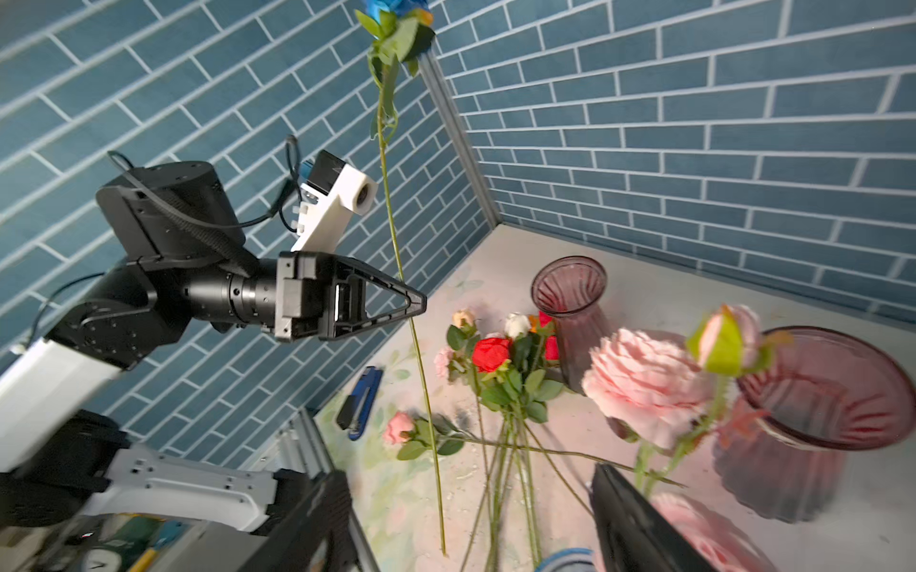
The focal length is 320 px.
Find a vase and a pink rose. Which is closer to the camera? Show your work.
Vase: pixel (831, 402), depth ≈ 26.5 cm
Pink rose: pixel (650, 388), depth ≈ 16.9 cm
Compare the depths: 16.9 < 26.5
Answer: pink rose
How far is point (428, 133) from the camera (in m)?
0.811
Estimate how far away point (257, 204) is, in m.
0.634
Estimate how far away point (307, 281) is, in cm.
23.0
